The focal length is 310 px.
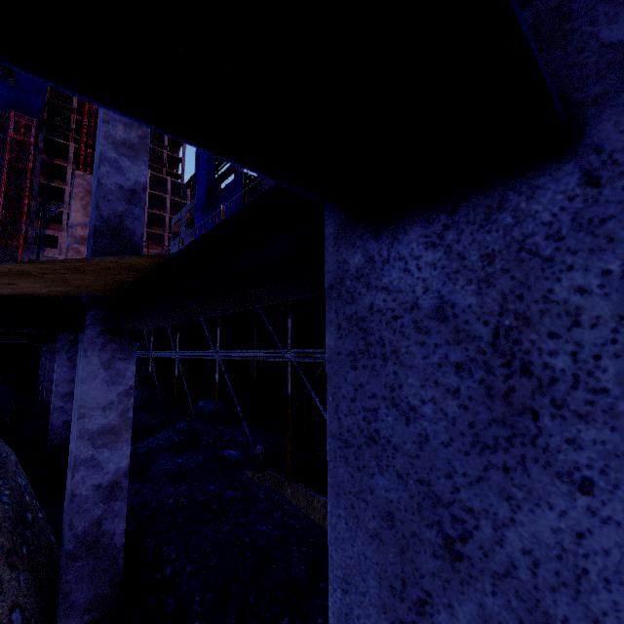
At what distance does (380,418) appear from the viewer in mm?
583

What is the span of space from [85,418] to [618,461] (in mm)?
4911

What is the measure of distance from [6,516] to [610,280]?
651cm

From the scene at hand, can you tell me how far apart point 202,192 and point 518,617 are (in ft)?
90.0

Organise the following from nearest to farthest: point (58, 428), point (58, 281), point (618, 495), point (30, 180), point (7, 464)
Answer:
point (618, 495), point (58, 281), point (7, 464), point (58, 428), point (30, 180)

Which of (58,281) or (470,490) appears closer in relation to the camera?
(470,490)

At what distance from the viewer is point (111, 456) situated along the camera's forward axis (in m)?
4.05

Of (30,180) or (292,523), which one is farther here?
(30,180)

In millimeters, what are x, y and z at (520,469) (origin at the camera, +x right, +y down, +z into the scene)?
(277, 209, 415)

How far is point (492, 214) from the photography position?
465 millimetres

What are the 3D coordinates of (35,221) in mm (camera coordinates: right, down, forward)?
(-46678, -15230, 52688)

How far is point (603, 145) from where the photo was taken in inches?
14.9

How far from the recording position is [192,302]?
5.69 feet

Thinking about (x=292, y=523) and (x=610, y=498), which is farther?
(x=292, y=523)

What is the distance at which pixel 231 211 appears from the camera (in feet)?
70.9

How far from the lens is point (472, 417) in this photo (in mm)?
464

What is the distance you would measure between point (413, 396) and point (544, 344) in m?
0.21

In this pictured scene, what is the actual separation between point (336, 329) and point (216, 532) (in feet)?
18.5

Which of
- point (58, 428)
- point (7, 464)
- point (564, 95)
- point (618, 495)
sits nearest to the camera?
point (618, 495)

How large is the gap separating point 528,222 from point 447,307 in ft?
0.52

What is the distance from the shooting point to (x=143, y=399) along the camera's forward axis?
15.7 metres

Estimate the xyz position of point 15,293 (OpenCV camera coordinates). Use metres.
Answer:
(-3.26, -0.20, 3.43)

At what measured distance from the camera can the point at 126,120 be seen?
455cm
